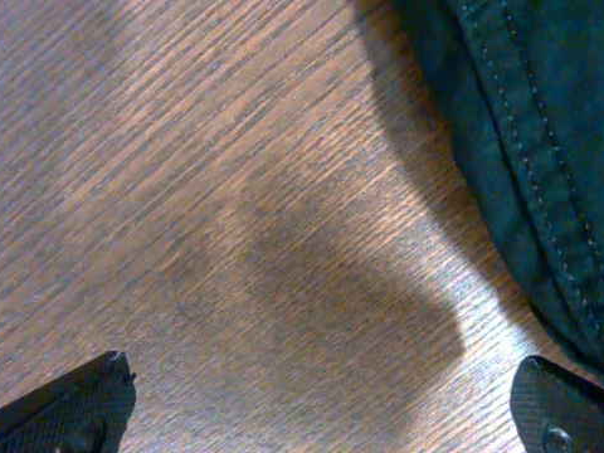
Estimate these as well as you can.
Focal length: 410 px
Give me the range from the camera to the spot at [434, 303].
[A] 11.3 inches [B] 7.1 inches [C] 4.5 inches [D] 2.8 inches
[C]
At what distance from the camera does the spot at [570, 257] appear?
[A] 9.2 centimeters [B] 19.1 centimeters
[A]
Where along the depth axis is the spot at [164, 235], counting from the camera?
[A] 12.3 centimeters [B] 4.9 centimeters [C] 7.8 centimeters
[A]
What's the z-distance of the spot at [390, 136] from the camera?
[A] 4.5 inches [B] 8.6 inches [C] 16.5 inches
[A]
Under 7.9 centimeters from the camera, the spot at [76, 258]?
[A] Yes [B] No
[B]
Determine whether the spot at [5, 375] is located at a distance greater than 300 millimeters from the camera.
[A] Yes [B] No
[B]
